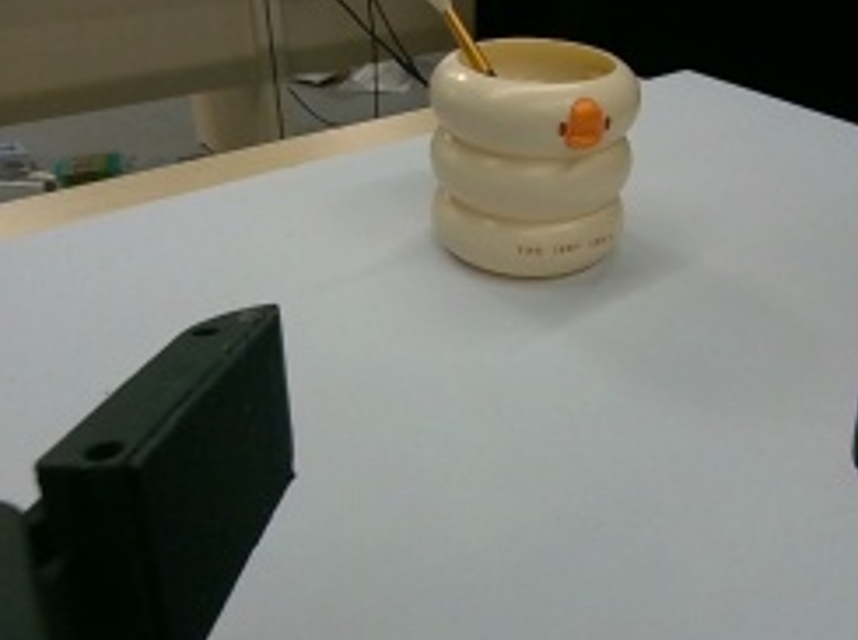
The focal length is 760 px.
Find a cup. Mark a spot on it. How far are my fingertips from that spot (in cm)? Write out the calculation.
Where the fingertips would meet: pixel (579, 344), depth ≈ 11.4 cm
Cup: pixel (534, 155), depth ≈ 34.9 cm
Ahead = object depth - fingertip depth = 34.9 - 11.4 = 23.5 cm
Right of the fingertips ≈ -0.1 cm
Down from the fingertips ≈ -7.1 cm
Straight-line distance = √(ahead² + right² + down²) = √(23.5² + (-0.1)² + (-7.1)²) = 24.5 cm
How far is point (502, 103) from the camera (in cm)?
33.9
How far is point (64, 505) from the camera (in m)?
0.062
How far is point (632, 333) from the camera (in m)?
0.355
